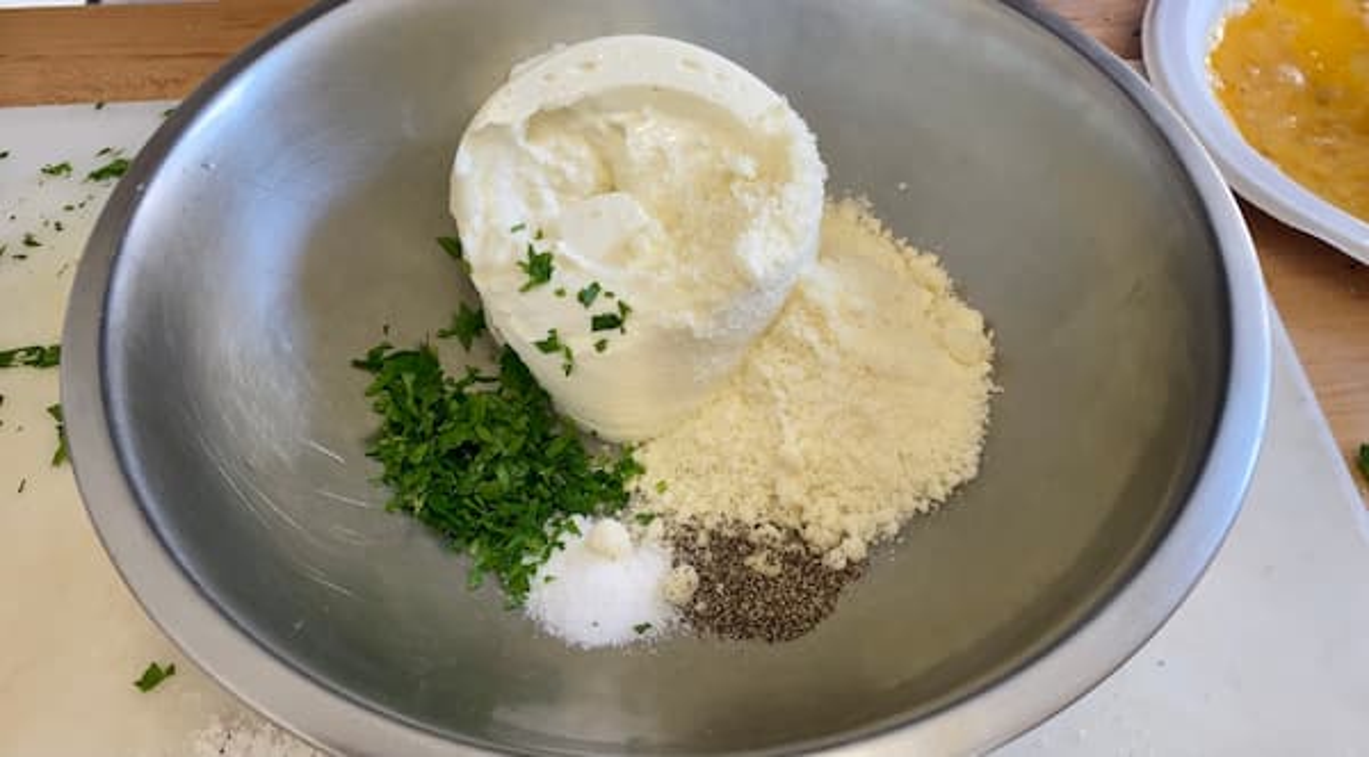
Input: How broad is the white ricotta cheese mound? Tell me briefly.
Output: Approximately 9.1 cm.
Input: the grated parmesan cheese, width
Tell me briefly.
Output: 8.4 cm wide.
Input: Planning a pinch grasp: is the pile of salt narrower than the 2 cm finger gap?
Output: No.
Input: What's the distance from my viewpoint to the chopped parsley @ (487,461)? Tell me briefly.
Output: That's 39.8 cm.
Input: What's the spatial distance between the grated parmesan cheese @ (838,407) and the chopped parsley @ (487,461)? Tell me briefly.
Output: It comes to 8.9 cm.
